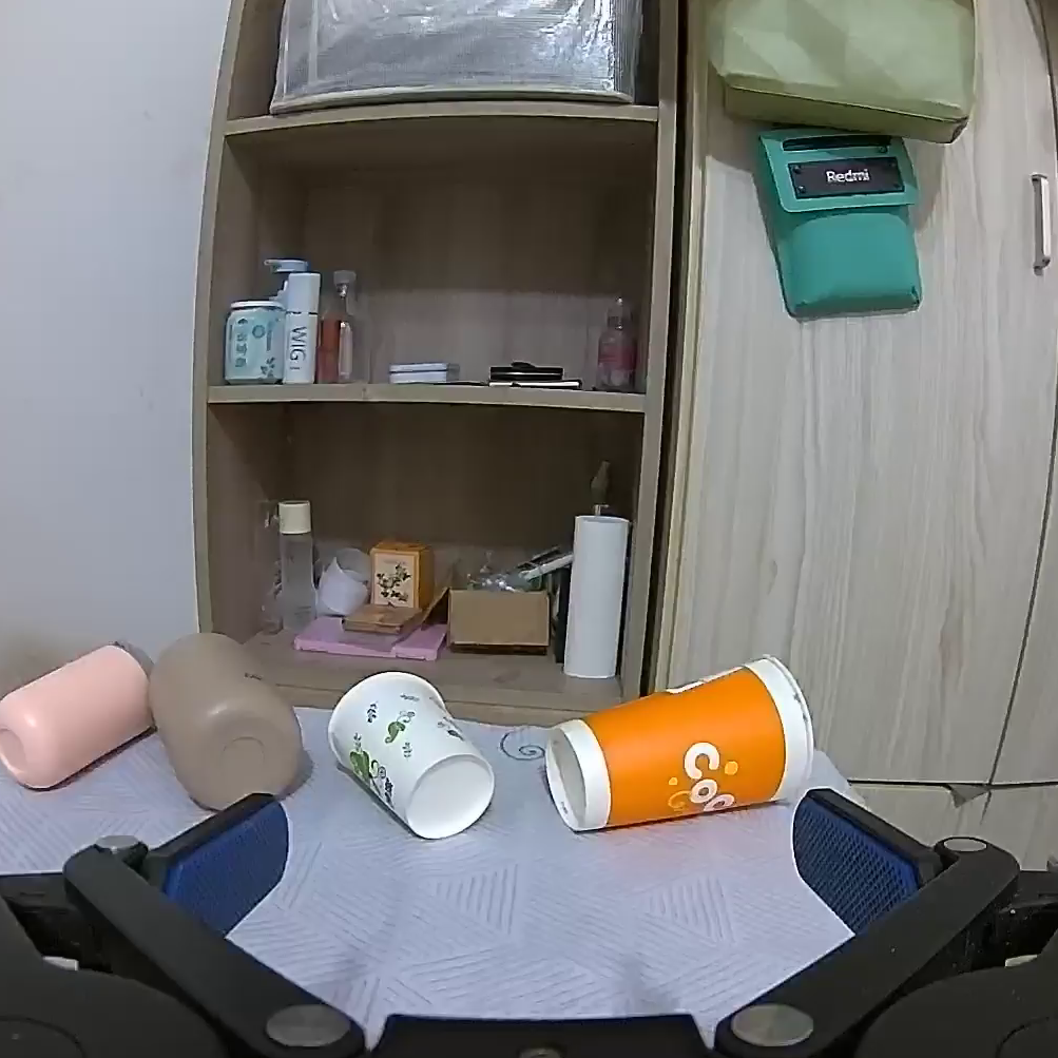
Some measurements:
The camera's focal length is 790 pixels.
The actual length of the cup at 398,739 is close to 10.0 centimetres.
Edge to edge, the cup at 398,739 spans 5.9 centimetres.
